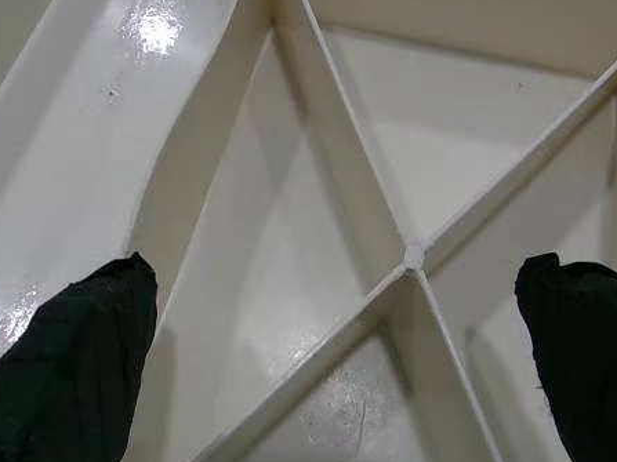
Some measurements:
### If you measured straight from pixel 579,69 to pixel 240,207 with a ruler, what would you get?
11.4 cm.

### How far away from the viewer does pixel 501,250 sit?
15.5 cm.

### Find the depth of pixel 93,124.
17.0 cm.

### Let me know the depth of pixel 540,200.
16.1 cm.

